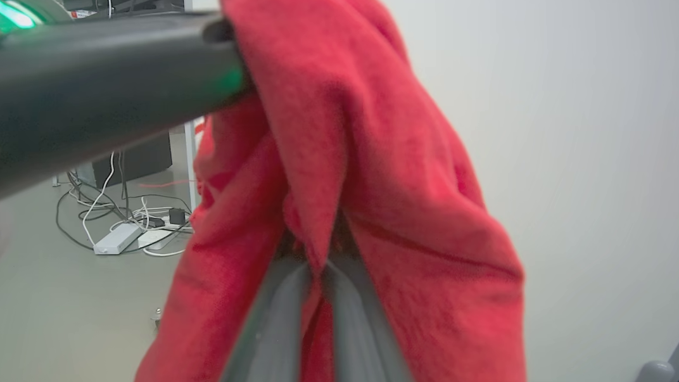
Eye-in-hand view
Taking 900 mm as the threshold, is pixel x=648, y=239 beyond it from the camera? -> No.
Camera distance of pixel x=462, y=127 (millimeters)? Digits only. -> 517
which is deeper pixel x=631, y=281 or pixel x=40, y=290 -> pixel x=40, y=290
